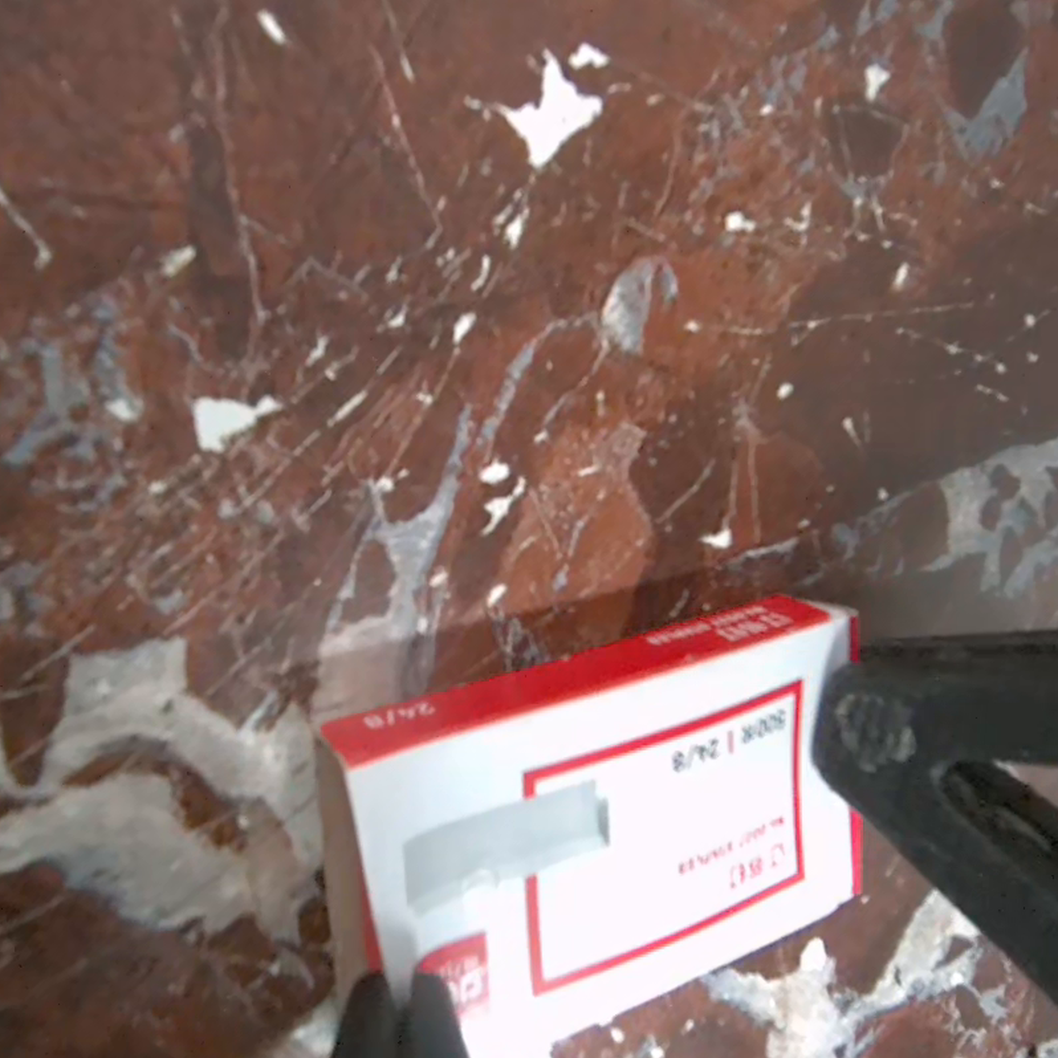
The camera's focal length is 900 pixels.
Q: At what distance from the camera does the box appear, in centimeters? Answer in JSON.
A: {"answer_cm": 10.2}
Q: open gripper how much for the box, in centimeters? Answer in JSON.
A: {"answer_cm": 4.2}
